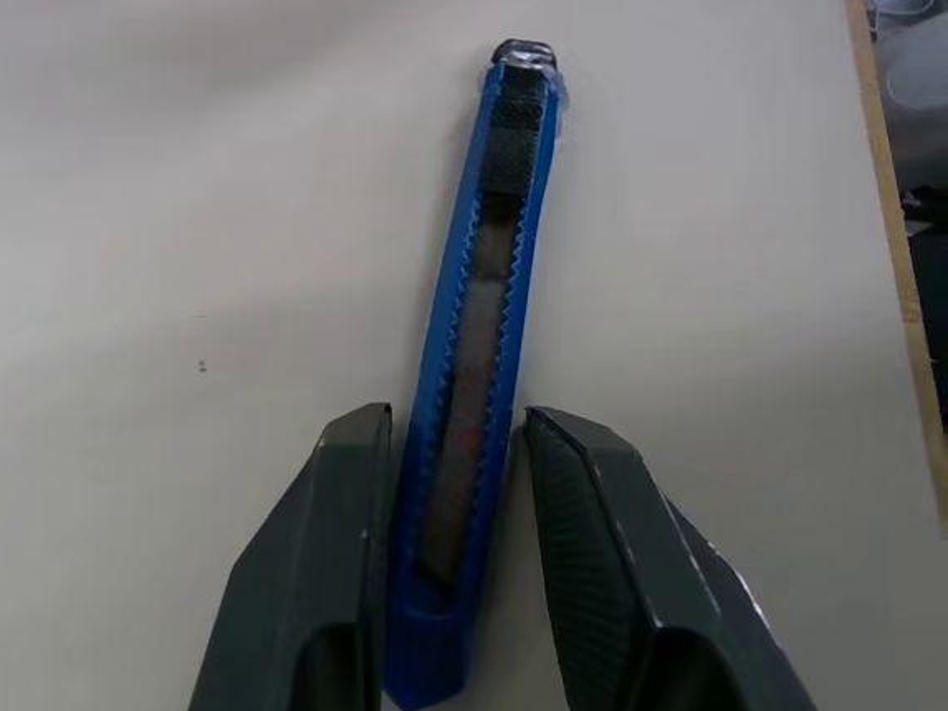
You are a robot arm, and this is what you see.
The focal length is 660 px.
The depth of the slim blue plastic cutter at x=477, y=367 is 4 in.
